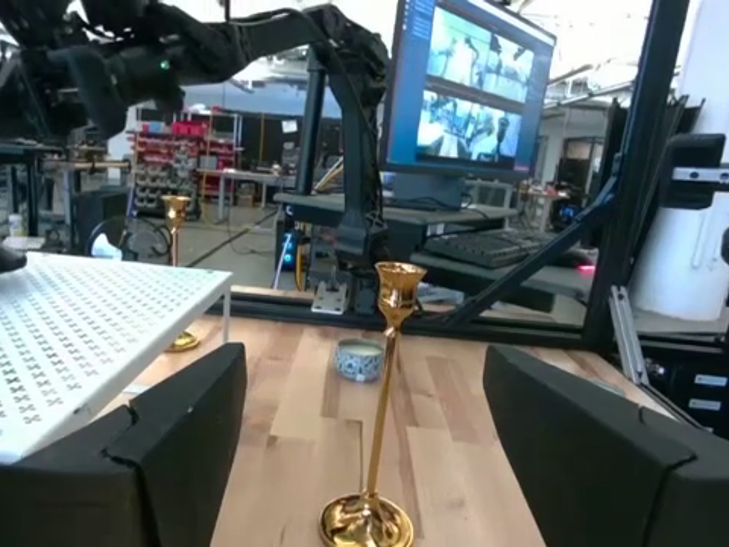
What's the distance to the point at <360, 278> from the camera position? A rough figure will do. Answer: 77 centimetres
Can you measure the point at <246, 470> to the point at <371, 148>? A rough figure will do. Answer: 45 centimetres
Can you tell how far the point at <207, 468> is from the camera? A rough figure will do. Answer: 8 centimetres
what is distance between the point at <52, 414> and the point at <207, 468>
A rough figure will do. Answer: 17 centimetres
